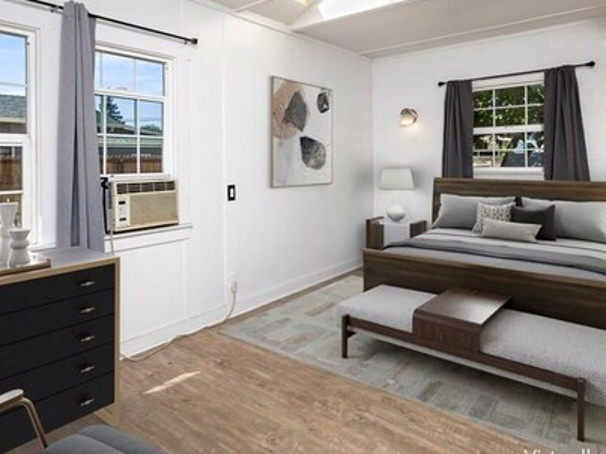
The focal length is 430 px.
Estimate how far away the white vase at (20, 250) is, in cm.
204.3
